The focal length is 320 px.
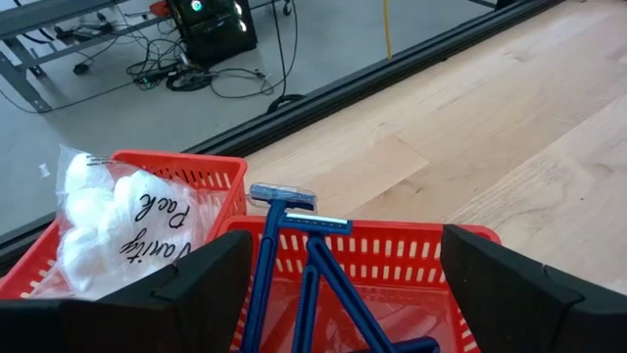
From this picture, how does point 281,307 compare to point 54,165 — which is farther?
point 54,165

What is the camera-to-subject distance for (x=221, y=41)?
2204 mm

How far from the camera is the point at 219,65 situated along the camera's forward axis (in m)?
2.22

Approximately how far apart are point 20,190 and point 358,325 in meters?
2.15

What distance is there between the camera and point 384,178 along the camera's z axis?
0.27 meters

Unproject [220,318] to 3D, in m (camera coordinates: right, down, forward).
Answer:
(-0.024, 0.035, 0.080)

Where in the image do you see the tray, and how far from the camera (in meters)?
[393,257], 0.189 meters

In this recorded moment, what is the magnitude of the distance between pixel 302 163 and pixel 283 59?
2049mm

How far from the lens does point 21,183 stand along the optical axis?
1669 mm

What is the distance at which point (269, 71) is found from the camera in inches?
82.20

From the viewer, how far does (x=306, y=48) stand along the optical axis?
2.23 m

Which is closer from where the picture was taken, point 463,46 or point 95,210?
point 95,210

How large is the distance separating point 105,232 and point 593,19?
567 mm

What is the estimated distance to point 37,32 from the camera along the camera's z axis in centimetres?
238.3

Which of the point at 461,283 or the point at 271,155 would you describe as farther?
the point at 271,155

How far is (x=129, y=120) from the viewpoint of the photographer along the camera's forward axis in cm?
192.6

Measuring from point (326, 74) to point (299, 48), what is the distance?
16.57 inches

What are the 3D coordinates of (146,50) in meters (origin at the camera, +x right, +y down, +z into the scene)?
(-1.340, -1.020, 2.487)
